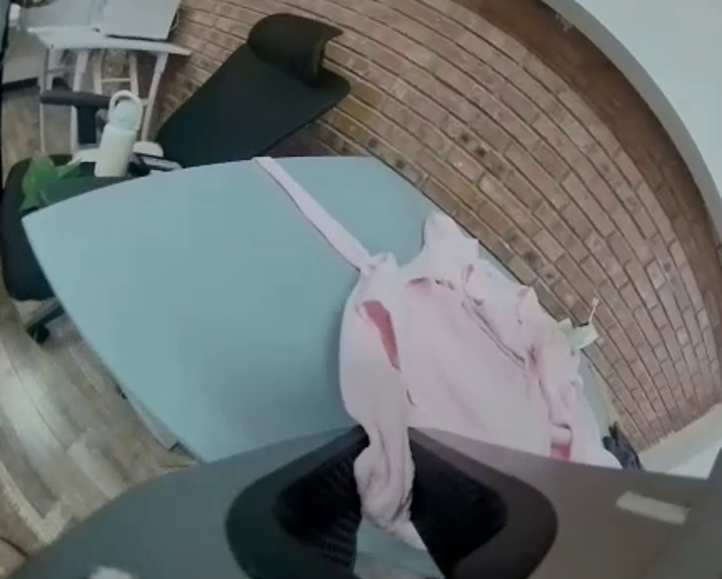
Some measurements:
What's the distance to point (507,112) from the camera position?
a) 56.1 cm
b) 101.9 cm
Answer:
a)
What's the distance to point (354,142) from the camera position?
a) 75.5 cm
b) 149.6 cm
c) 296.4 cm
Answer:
a)
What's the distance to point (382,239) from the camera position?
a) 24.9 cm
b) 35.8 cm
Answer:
b)
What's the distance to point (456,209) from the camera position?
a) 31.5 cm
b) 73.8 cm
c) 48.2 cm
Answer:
b)
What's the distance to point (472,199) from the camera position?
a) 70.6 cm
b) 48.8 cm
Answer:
a)
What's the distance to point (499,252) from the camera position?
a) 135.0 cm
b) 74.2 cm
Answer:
b)
